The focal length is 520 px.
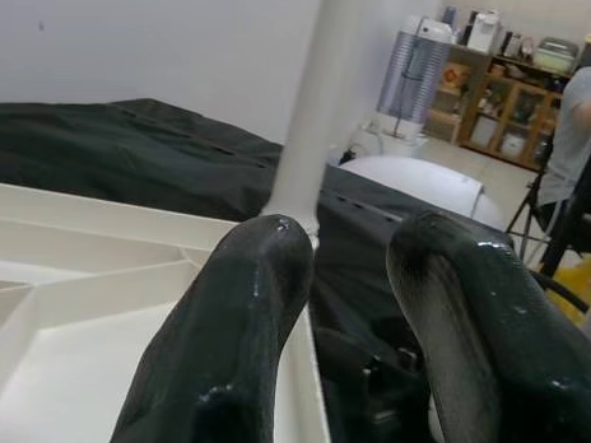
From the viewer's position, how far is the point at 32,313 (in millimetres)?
261

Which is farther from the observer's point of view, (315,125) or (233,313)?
(315,125)

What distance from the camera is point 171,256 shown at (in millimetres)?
329

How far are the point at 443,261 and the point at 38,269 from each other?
295 mm

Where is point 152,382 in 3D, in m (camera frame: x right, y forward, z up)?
(-0.017, 0.062, -0.019)

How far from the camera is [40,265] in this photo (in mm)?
313

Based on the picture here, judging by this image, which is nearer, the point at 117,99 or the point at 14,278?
the point at 14,278

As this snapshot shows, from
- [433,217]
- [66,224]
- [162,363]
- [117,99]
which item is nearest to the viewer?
[162,363]

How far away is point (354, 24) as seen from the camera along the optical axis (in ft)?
1.053

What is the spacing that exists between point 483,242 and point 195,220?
0.976ft

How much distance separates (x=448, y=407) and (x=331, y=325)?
0.306 meters

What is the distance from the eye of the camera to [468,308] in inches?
2.63

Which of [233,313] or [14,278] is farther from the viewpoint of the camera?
[14,278]

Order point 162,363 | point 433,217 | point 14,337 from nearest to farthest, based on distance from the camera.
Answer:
1. point 162,363
2. point 433,217
3. point 14,337

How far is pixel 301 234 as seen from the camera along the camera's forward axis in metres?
0.097

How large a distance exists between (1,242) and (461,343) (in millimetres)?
308

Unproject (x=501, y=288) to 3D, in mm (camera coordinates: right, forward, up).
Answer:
(26, 66, -9)

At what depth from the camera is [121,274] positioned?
0.291 meters

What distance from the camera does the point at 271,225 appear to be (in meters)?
0.092

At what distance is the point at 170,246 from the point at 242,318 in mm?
272

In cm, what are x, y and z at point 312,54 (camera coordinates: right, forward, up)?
(1.1, 33.4, 11.0)

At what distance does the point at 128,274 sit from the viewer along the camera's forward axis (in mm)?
294

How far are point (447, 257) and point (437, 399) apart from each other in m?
0.022
